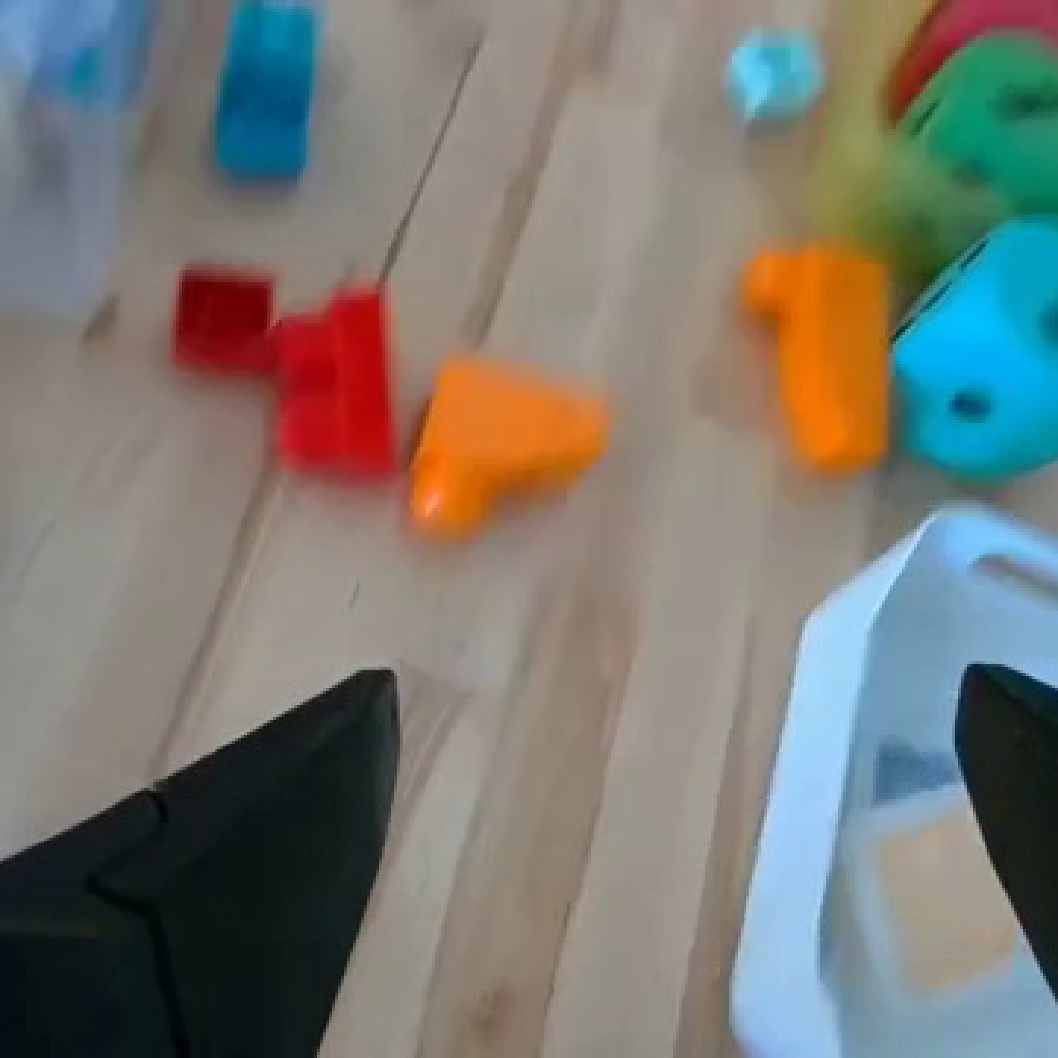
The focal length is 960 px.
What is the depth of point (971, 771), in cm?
10.4
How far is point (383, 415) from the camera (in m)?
0.32
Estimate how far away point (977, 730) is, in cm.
10.3
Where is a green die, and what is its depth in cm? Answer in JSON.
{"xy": [1006, 119], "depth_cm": 40.2}
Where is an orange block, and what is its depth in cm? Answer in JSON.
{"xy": [815, 289], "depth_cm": 40.2}
